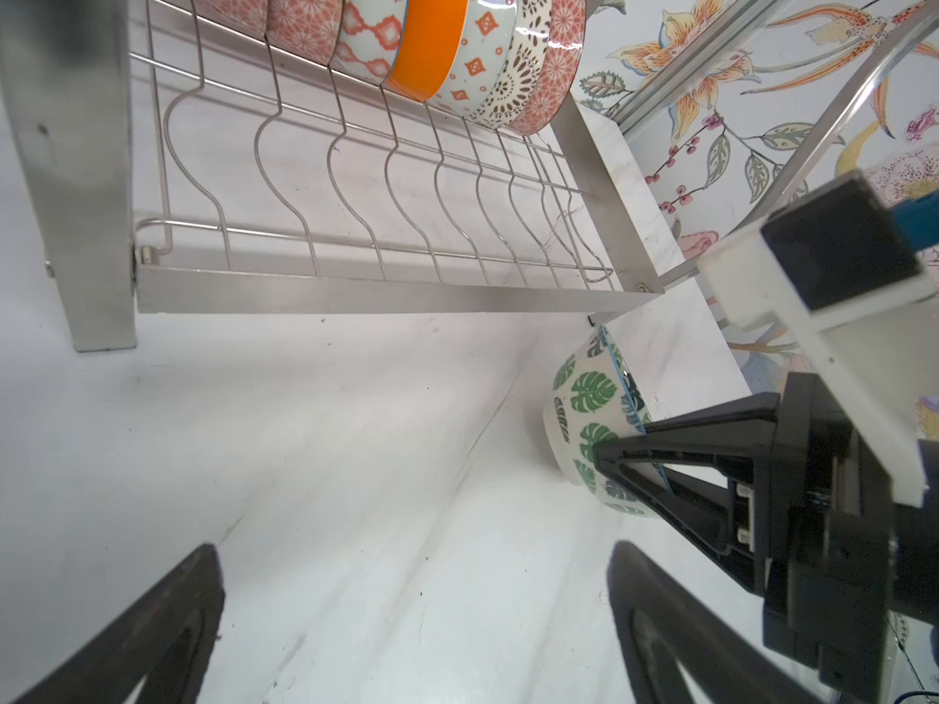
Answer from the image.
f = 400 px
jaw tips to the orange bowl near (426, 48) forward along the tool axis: 8.8 in.
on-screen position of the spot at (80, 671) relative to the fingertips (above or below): Below.
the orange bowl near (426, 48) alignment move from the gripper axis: Right by 0.2 in / up by 5.0 in.
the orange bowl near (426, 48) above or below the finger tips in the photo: Above.
